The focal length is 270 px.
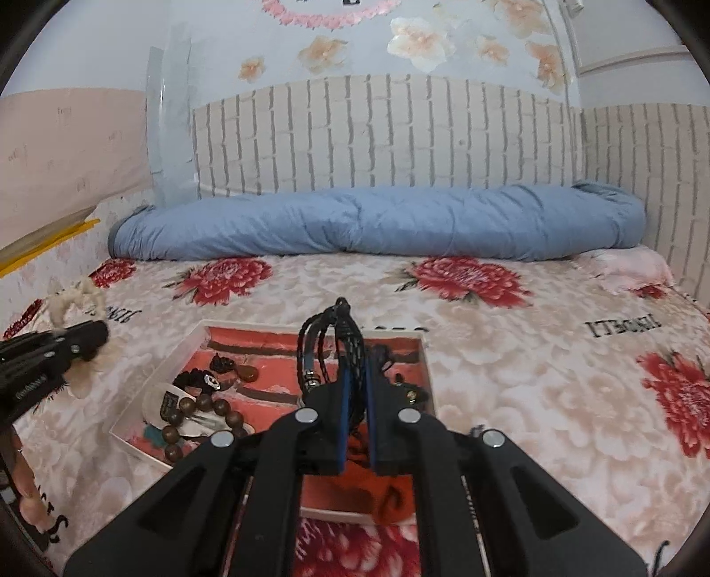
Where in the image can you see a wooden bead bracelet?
[199, 420]

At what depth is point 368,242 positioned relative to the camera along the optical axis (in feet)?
2.242

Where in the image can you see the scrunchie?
(73, 302)

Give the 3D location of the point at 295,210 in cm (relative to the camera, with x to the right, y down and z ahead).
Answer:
(-16.4, -21.9, 71.1)

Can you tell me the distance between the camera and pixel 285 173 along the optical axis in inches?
40.85

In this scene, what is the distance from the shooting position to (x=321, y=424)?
0.076 m

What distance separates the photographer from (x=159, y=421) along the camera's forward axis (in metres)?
0.198

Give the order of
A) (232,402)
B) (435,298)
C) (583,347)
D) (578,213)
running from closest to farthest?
1. (232,402)
2. (583,347)
3. (435,298)
4. (578,213)

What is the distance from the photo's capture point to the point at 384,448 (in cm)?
6.4

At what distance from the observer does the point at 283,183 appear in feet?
3.464

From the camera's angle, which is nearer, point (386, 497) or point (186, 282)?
point (386, 497)

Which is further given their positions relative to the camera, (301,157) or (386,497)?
(301,157)

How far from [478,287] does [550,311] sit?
15.9 cm

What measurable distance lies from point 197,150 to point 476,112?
1.233m

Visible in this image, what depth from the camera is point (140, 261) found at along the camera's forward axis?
0.789 meters

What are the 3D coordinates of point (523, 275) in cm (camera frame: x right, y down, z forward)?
(40.2, -3.8, 56.9)

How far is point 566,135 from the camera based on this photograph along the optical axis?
80.6 centimetres

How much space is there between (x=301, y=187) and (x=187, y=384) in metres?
0.952

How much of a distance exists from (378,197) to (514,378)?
61.6cm

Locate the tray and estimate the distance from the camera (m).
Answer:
(175, 360), 0.305 m

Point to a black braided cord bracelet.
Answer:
(330, 350)
